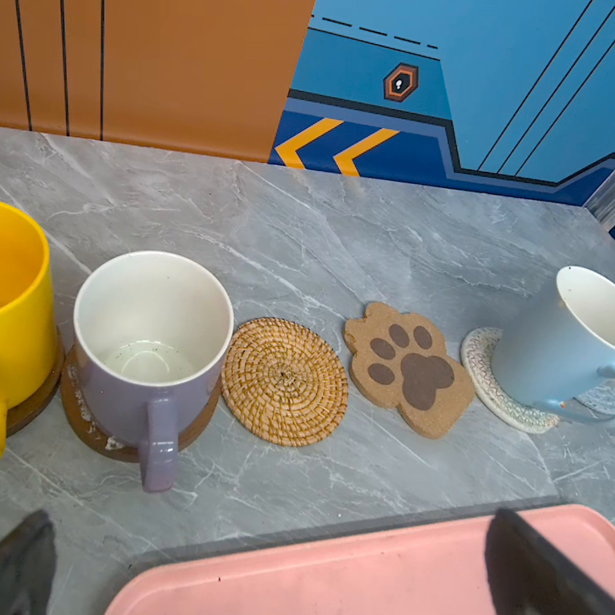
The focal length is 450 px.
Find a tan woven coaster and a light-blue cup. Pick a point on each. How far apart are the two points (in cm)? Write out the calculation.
Tan woven coaster: pixel (281, 374), depth ~ 36.1 cm
Light-blue cup: pixel (579, 331), depth ~ 33.6 cm
Offset in the image plane ~ 22.5 cm
Depth offset = 36.1 - 33.6 = 2.5 cm
Distance = sqrt(offset in the image plane**2 + depth offset**2) = sqrt(22.5**2 + 2.5**2) = 22.6 cm
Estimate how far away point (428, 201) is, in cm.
60.4
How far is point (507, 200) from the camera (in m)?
0.674
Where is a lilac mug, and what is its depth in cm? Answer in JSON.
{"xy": [152, 303], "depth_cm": 30.0}
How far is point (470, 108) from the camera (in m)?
0.590
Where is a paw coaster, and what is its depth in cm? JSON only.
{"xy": [406, 374], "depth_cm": 39.5}
